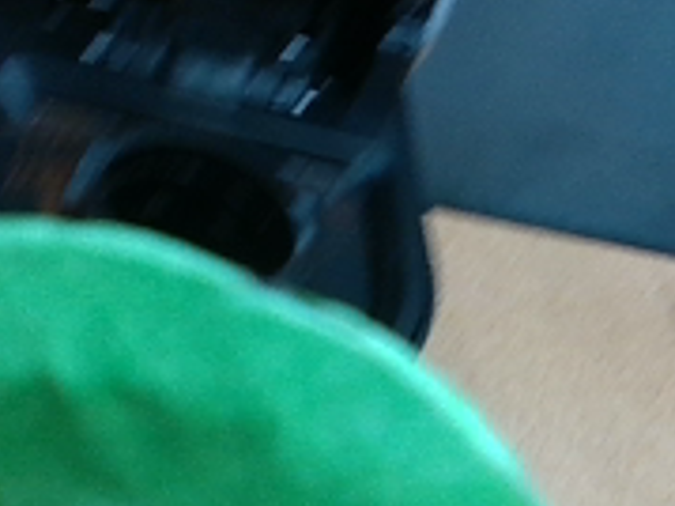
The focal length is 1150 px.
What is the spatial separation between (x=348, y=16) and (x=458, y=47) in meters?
0.400

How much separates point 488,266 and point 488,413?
11.8cm

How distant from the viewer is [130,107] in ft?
0.922

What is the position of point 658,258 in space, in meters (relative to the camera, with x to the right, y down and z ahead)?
(0.223, 0.004, 0.798)

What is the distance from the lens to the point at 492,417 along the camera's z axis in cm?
64.0

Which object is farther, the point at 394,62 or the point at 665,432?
the point at 665,432

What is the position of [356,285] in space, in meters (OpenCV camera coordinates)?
(0.005, 0.008, 0.285)

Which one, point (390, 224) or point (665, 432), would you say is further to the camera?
point (665, 432)

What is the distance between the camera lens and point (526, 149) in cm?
74.9

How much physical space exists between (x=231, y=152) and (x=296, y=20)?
0.127ft

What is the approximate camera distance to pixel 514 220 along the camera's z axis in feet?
2.578

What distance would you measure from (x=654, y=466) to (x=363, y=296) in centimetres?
43.1

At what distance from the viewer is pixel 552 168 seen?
2.508ft

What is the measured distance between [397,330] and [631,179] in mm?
551

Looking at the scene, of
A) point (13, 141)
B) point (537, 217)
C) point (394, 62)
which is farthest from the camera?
point (537, 217)

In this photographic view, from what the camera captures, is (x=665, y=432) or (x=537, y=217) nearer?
(x=665, y=432)

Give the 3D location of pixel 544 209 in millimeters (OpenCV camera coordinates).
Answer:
(142, -30, 786)

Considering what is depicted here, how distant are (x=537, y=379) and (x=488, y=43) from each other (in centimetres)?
20.3

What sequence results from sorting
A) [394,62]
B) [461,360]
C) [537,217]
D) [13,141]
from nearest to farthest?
[13,141] → [394,62] → [461,360] → [537,217]

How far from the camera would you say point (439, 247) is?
72.1cm

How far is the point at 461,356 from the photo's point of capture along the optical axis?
662 millimetres

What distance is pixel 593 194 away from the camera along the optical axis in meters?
0.786

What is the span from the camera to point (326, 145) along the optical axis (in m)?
0.297
